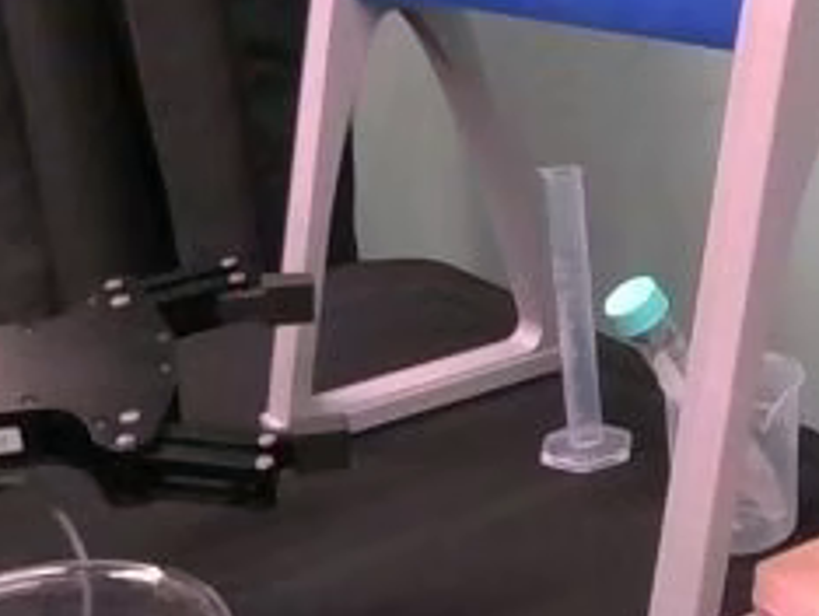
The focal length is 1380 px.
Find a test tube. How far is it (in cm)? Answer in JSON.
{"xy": [579, 446], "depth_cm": 62.4}
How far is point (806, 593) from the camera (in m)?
0.414
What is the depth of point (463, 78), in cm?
63.9
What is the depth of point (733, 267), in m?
0.405
